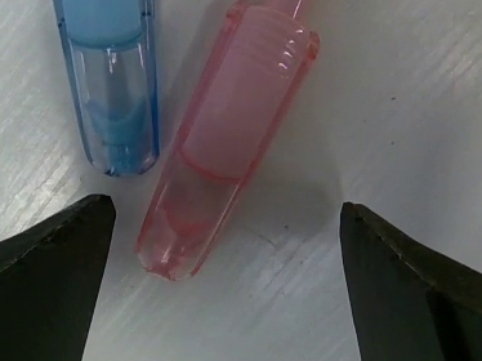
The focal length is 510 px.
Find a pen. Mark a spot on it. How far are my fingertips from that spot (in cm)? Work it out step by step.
Where the fingertips would meet: at (222, 212), depth ≈ 14.9 cm
Pen: at (264, 50), depth ≈ 13.5 cm
Forward = object depth - fingertip depth = 13.5 - 14.9 = -1.4 cm
Right of the fingertips ≈ 1.2 cm
Down from the fingertips ≈ -4.5 cm
Total distance = √(forward² + right² + down²) = √((-1.4)² + 1.2² + (-4.5)²) = 4.9 cm
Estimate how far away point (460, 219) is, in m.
0.17
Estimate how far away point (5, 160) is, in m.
0.15
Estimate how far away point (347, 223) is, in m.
0.14
